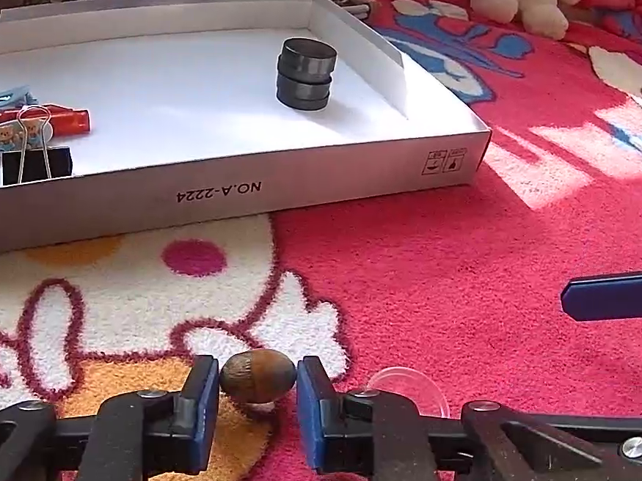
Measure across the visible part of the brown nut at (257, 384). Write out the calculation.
True size ~ 1.6 cm
Edge pixels: (256, 405), (259, 349)
Size in pixels = sqrt((259 - 256)**2 + (405 - 349)**2) = 56 px
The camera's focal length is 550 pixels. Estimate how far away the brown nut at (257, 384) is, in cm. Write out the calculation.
Distance from the camera = focal length * true size / size in pixels = 550 * 1.6 / 56 = 15.7 cm
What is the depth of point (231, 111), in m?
0.314
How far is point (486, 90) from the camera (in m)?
0.389
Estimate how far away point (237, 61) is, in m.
0.366
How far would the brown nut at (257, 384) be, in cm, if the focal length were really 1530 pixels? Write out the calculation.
Distance from the camera = focal length * true size / size in pixels = 1530 * 1.6 / 56 = 43.7 cm
